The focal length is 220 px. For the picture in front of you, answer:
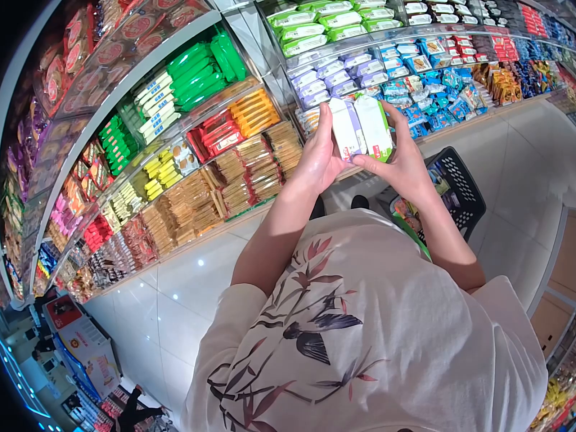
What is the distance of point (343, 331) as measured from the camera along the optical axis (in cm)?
16.9

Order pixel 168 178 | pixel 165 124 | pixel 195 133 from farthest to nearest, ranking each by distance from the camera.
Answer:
1. pixel 168 178
2. pixel 195 133
3. pixel 165 124

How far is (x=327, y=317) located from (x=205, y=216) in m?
0.813

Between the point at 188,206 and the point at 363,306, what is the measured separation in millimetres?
889

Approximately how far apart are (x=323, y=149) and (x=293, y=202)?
0.283 feet

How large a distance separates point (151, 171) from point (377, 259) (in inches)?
35.56

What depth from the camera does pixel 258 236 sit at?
0.347 m

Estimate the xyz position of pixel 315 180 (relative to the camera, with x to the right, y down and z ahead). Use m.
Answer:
(0.039, -0.051, 0.312)

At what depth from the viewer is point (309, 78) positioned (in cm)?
59.6

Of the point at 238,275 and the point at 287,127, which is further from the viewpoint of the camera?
the point at 287,127

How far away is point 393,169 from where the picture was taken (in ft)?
0.875

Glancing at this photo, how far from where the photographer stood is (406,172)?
0.257 metres

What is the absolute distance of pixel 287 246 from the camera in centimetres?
34.3

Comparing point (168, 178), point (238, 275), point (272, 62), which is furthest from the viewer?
point (168, 178)

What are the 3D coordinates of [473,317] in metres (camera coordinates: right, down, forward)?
(0.171, 0.097, 0.136)

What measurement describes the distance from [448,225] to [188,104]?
1.707 ft

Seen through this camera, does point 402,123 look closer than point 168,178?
Yes

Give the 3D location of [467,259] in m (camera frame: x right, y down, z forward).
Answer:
(0.281, 0.068, 0.259)

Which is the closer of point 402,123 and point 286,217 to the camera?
point 402,123

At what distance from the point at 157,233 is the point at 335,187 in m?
1.021

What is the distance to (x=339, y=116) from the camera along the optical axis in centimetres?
27.3

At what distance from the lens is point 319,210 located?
138.0 centimetres

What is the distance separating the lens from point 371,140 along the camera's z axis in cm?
27.5
